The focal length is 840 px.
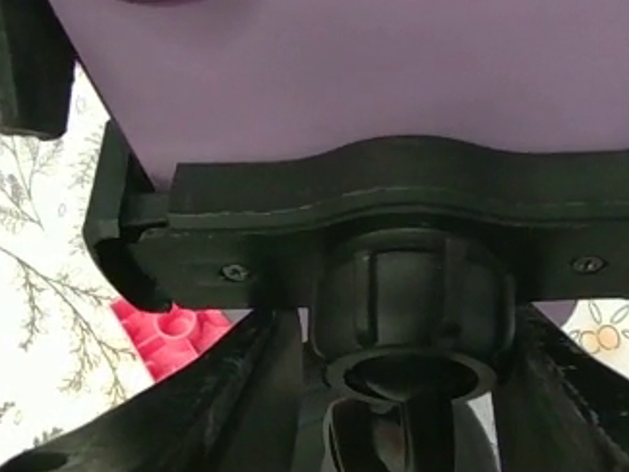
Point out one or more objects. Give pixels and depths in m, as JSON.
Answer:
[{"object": "black phone stand", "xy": [393, 206], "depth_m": 0.104}]

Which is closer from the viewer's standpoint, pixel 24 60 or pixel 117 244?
pixel 24 60

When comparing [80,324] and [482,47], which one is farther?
[80,324]

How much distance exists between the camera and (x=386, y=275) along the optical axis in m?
0.11

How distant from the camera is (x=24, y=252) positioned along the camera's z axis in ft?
1.08

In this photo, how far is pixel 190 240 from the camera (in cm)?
11.2

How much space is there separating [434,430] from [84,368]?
21.9 cm

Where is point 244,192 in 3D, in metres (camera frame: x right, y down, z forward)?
(-0.009, -0.006, 0.110)

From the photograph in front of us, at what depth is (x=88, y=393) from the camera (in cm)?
31.0

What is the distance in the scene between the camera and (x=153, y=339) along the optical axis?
0.31 meters

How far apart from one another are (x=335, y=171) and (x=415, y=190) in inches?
0.43

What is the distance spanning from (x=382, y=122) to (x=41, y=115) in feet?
0.13

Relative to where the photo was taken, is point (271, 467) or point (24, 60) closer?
point (24, 60)

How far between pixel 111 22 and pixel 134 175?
3.0 cm

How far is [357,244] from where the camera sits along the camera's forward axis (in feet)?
0.36

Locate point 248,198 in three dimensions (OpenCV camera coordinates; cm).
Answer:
(-0.8, -0.5, 11.0)

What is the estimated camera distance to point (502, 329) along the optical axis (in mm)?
109

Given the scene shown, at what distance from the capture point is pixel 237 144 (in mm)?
108
